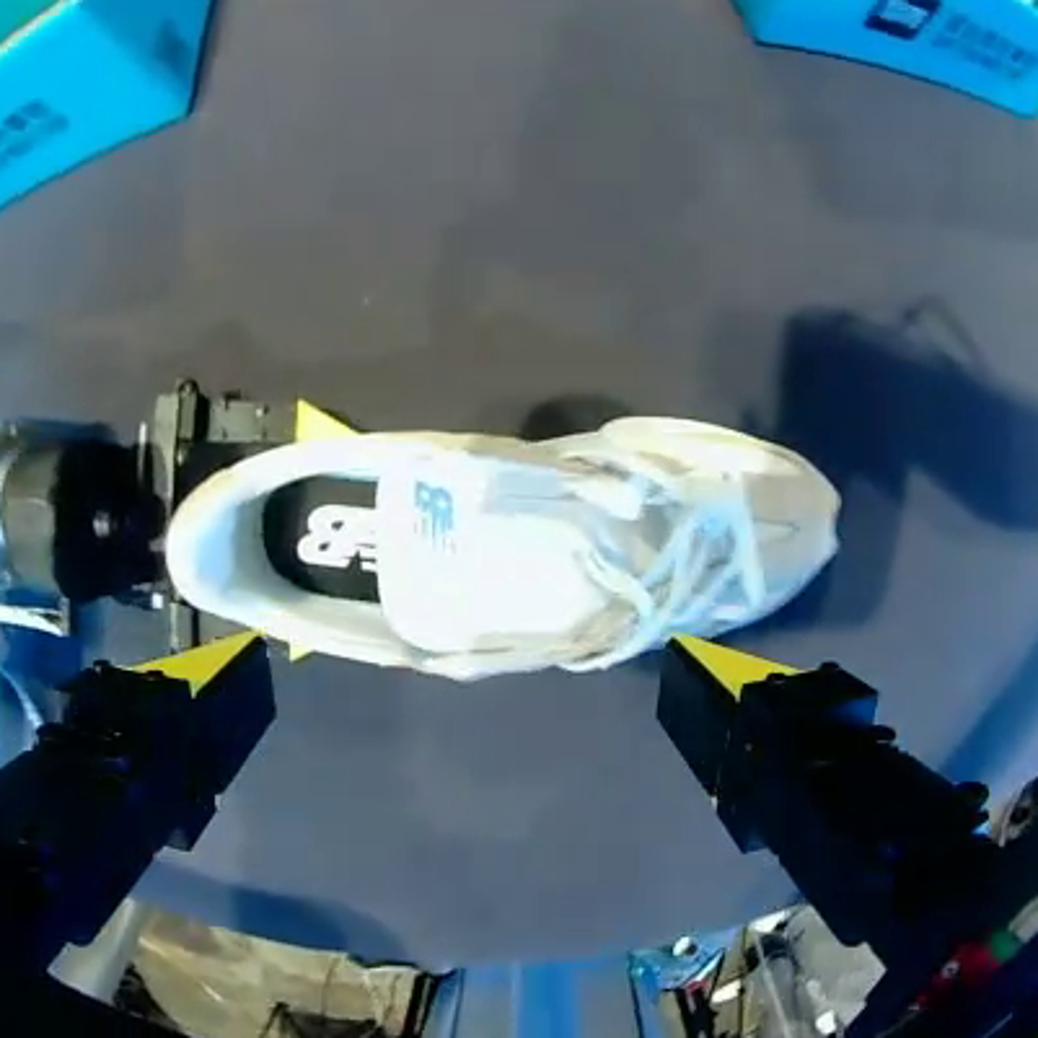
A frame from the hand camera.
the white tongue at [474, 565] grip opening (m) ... 0.070
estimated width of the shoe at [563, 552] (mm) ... 77
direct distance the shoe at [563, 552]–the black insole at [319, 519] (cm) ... 11.8
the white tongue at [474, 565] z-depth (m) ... 0.172
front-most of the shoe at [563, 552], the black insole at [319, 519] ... shoe
